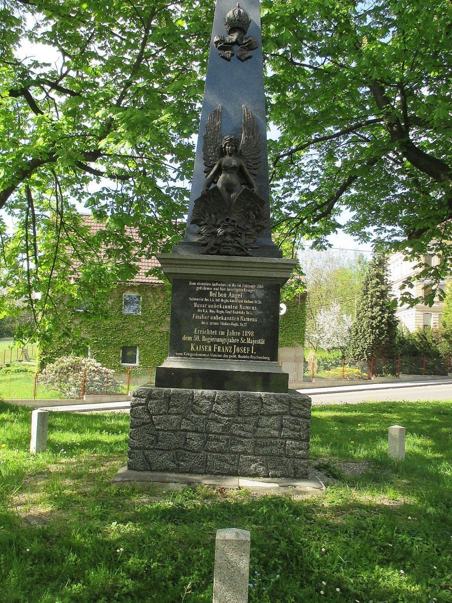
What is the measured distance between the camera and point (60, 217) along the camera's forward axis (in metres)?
11.3

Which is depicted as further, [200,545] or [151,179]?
[151,179]

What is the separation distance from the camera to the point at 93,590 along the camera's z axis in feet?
11.0

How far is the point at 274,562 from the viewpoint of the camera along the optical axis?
3.74 metres

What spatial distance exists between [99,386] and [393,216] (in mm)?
11594

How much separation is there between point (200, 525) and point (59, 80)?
1017 centimetres

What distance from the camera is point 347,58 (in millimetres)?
9802

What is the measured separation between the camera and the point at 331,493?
518cm

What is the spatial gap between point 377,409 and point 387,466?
833cm

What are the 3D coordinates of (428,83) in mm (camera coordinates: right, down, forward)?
(4109, -4432, 10854)

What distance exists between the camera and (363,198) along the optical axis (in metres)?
13.3

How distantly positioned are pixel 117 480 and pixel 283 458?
171 centimetres

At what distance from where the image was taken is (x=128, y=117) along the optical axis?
26.6 ft

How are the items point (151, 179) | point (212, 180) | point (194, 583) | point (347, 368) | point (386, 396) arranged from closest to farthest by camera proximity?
point (194, 583) → point (212, 180) → point (151, 179) → point (386, 396) → point (347, 368)

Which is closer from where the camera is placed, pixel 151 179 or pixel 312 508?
pixel 312 508

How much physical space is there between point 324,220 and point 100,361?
14417 mm

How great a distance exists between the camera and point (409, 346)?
3460 cm

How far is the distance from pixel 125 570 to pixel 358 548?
1712mm

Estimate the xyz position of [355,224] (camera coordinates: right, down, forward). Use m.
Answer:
(3.60, -2.14, 14.77)

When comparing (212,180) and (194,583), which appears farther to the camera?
(212,180)

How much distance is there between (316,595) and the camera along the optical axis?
3444mm

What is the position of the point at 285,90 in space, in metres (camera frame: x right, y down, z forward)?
(1.20, -4.22, 10.60)

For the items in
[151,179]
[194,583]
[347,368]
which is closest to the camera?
[194,583]
